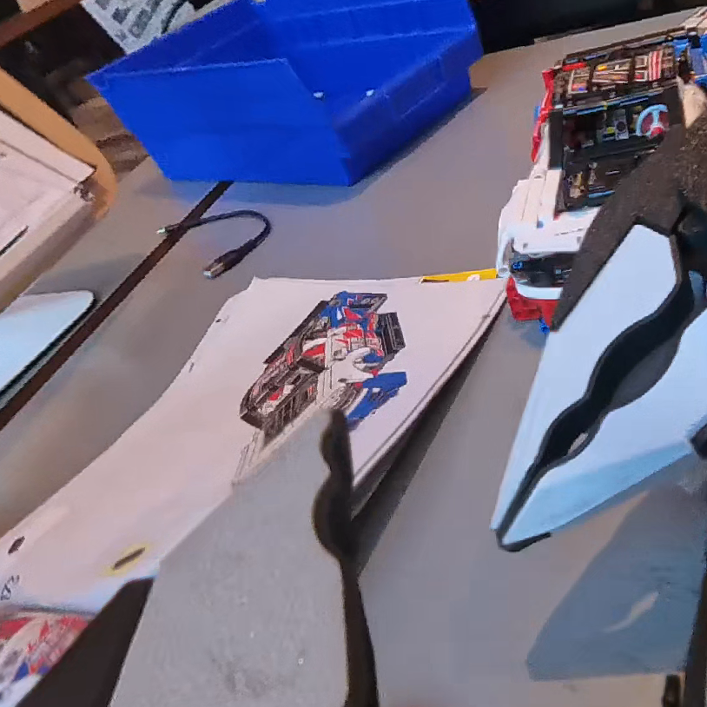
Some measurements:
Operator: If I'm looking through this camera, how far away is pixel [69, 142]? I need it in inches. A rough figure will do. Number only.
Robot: 25
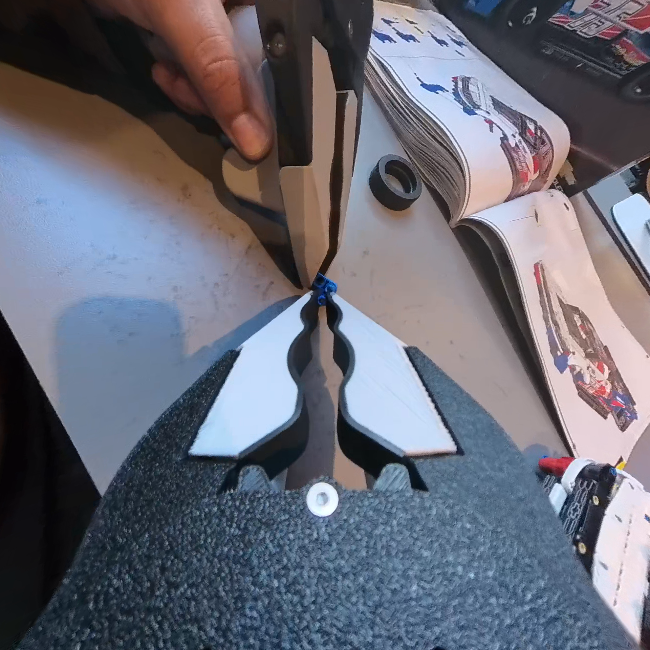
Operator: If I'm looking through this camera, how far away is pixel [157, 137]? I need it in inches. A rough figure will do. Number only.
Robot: 6
